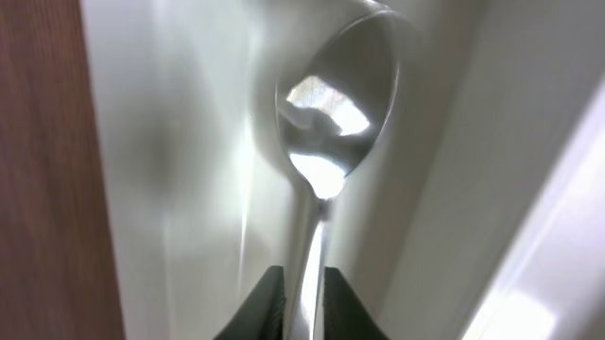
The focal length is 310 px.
how far away is the spot at pixel column 405, row 38 from the camera in this shot
Answer in a sentence.
Answer:
The spot at pixel column 405, row 38 sits about 105 millimetres away.
Which is the more faraway one, the spot at pixel column 315, row 260 or the spot at pixel column 134, row 201? Answer in a sentence.
Answer:
My answer is the spot at pixel column 315, row 260.
Of the spot at pixel column 107, row 70 and the spot at pixel column 408, row 176, is the latter farther from the camera? Yes or no?
Answer:
Yes.
Give me the depth of the spot at pixel column 237, row 137. Tell me briefly.
Answer:
126 millimetres, roughly.
Please estimate how far the spot at pixel column 237, row 137 lies from the spot at pixel column 134, row 201. Tell me briefly.
Answer:
Around 48 millimetres, point to point.
Would the spot at pixel column 457, row 248 be more than 70 millimetres from the camera in this shot? Yes or no?
Answer:
Yes.
